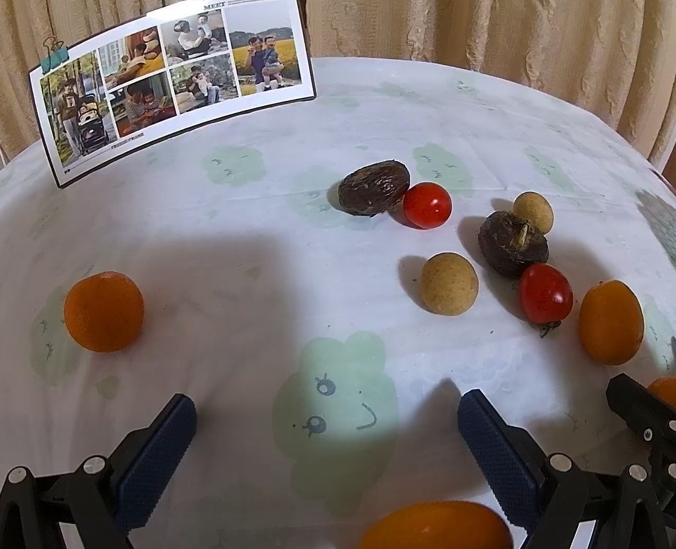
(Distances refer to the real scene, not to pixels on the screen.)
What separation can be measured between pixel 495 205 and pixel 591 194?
0.441 feet

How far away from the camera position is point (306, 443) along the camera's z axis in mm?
99

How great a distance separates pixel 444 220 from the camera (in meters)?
0.164

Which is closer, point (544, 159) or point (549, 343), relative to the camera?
point (549, 343)

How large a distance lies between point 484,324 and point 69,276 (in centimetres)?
23.4

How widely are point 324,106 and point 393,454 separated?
30.8cm

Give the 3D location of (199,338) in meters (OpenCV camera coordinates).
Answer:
(-0.058, 0.026, 0.125)

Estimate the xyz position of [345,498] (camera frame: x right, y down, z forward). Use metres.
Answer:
(0.003, 0.073, 0.087)

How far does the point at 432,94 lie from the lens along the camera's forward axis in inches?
13.23

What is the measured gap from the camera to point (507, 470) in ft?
0.215

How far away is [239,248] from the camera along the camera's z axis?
16.0cm

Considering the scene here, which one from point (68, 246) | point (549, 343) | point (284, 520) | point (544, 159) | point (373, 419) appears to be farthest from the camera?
point (544, 159)

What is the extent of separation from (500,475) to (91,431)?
15.2 centimetres

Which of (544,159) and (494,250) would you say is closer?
(494,250)

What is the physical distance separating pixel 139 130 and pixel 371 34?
500 mm

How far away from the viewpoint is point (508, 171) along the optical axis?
0.737 feet

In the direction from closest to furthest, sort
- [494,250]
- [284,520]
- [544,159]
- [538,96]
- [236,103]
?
[284,520]
[494,250]
[544,159]
[236,103]
[538,96]

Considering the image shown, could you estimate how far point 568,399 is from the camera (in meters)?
0.107

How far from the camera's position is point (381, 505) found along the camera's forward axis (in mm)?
85

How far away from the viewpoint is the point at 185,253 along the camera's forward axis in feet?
0.521

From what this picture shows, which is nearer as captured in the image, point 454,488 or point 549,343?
point 454,488

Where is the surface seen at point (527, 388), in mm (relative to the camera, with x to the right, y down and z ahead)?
(80, 46, 111)

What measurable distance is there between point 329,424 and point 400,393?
29 mm
